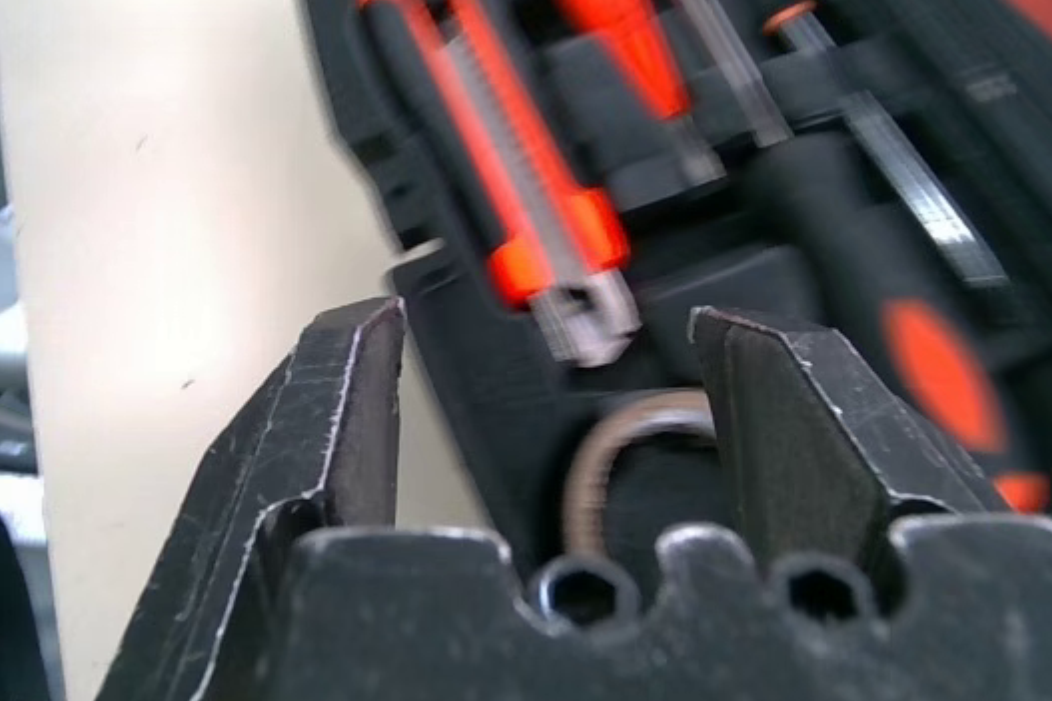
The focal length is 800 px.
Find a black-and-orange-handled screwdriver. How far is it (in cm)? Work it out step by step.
Position in the image: (452, 52)
Edges: (439, 160), (538, 108)
Size in the image = √((538 − 439)² + (160 − 108)²) = 112 px
Real size ≈ 2.7 cm
Depth = focal length × real size ÷ size in the image = 800 × 2.7 ÷ 112 = 19.3 cm
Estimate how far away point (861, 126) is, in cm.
18.7
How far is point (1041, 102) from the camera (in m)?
0.18
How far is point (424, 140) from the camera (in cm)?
18.8
